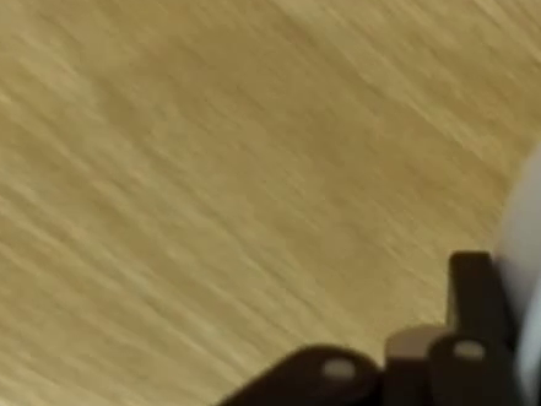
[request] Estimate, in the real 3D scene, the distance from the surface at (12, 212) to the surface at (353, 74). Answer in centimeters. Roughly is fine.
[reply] 8 centimeters
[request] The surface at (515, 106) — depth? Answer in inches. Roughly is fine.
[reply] 9 inches
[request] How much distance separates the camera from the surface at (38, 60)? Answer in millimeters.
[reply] 193 millimeters
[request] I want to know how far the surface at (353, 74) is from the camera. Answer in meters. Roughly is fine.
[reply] 0.21 meters
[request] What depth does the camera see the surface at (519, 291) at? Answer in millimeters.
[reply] 141 millimeters
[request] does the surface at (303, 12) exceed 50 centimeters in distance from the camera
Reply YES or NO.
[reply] NO
